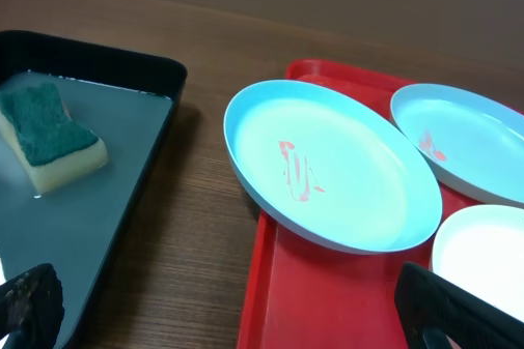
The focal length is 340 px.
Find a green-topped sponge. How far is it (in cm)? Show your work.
Location: (58, 148)
Edges: (14, 151), (68, 116)
Size in pixels = sqrt((68 - 14)^2 + (151 - 116)^2) = 64 px
True size: about 4.4 cm
Distance from the camera = focal length * true size / size in pixels = 340 * 4.4 / 64 = 23.4 cm
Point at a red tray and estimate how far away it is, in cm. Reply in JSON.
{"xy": [319, 298], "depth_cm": 21.1}
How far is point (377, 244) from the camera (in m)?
0.232
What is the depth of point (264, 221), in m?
0.237
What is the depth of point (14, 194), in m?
0.232
